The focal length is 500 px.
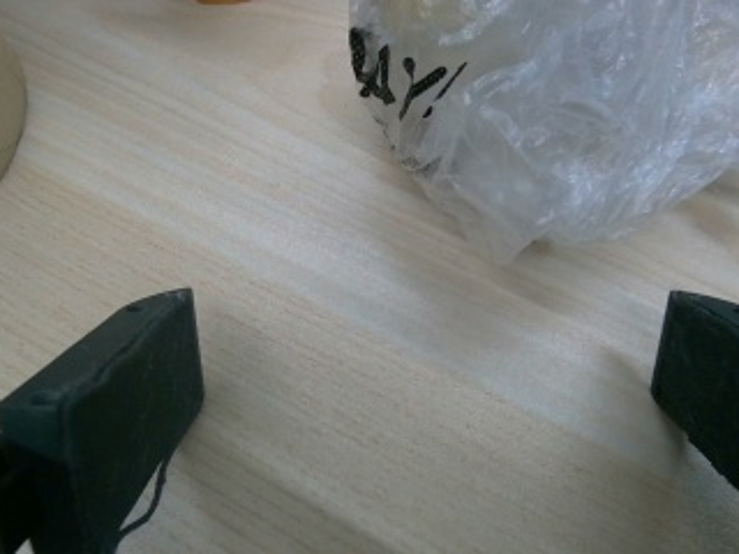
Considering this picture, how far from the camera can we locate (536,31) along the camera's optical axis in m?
0.082

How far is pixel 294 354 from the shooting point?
0.104 meters

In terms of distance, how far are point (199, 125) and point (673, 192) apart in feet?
0.370

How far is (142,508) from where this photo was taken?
0.091m

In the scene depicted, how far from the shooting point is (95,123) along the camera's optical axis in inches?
5.34

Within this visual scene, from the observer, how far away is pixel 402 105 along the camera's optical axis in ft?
0.309

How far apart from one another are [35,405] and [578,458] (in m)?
0.087

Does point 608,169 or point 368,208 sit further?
point 368,208

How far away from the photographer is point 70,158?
130 mm

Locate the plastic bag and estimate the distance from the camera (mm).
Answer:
(596,114), 84 mm

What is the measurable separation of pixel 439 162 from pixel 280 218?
44mm

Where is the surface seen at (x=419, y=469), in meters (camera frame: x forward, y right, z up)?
(0.093, 0.009, -0.036)

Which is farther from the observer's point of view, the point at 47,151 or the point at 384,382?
the point at 47,151

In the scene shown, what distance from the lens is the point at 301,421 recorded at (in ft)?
0.320

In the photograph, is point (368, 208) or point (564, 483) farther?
point (368, 208)

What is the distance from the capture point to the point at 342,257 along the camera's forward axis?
0.375 feet

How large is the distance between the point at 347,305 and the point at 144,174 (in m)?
0.064

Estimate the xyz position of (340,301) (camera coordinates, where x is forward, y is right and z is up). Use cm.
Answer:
(10.9, -0.6, -0.5)
